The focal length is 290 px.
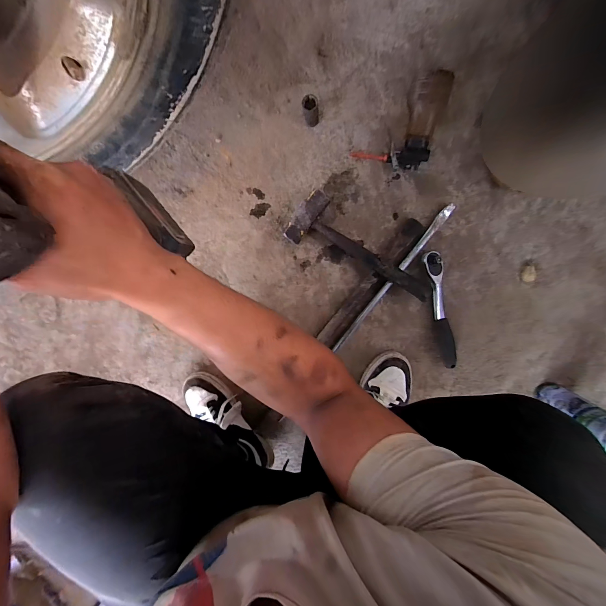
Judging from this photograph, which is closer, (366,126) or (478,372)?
(366,126)

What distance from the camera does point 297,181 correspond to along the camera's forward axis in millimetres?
598

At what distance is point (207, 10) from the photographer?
1.063ft

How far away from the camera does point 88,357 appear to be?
0.681 m

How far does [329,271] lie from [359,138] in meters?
0.276

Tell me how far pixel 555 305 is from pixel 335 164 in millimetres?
539

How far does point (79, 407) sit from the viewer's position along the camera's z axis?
0.282 meters

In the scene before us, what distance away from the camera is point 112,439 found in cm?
28.2

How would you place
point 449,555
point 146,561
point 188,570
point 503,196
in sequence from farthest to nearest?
point 503,196 > point 146,561 > point 188,570 > point 449,555

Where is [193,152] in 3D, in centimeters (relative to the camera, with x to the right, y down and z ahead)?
(-23.3, -32.0, 60.8)

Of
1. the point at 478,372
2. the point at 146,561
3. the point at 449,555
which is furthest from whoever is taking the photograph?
the point at 478,372

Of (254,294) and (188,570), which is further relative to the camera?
(254,294)

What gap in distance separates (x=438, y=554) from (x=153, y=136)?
56.3 centimetres

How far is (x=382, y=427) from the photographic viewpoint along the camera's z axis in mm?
250

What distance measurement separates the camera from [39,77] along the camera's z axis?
1.048 ft

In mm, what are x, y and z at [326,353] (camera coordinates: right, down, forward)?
(25, 53, 301)

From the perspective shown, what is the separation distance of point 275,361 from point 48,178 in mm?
202

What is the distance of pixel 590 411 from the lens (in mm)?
487

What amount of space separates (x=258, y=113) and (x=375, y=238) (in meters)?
0.355

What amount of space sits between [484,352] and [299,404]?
51.5 centimetres

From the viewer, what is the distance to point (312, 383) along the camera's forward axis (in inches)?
11.03

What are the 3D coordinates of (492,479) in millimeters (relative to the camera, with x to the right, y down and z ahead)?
(127, 119, 192)

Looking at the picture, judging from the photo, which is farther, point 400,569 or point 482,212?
point 482,212
